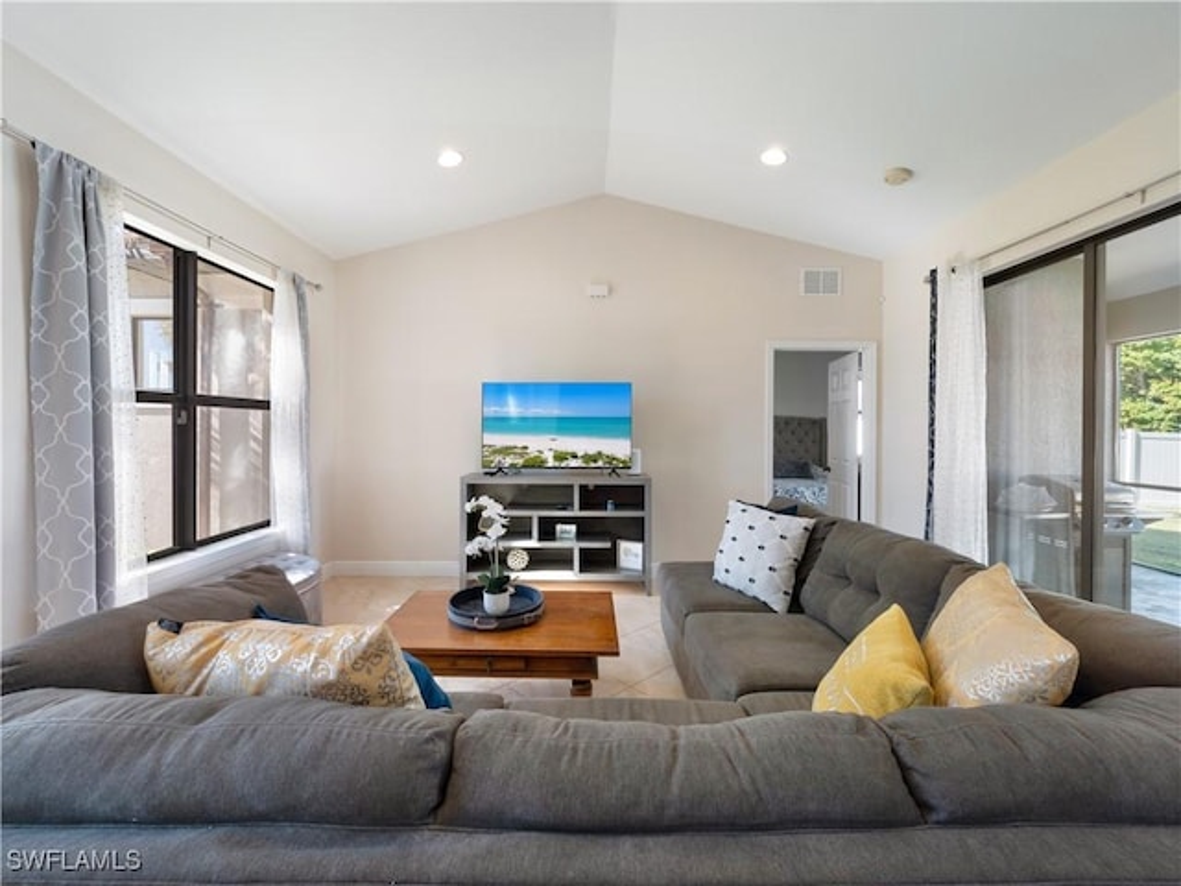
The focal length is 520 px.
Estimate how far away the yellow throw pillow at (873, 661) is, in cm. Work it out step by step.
Edge pixels: (813, 696), (935, 696)
Actual span: about 25.6 cm
Span in the image = 935 - 813 = 122 px
Depth = focal length * actual span / span in the image = 520 * 25.6 / 122 = 109.1 cm
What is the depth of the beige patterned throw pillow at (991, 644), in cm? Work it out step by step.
Edge pixels: (923, 651), (1078, 651)
Actual span: about 31.8 cm
Span in the image = 1078 - 923 = 155 px
Depth = focal length * actual span / span in the image = 520 * 31.8 / 155 = 106.7 cm
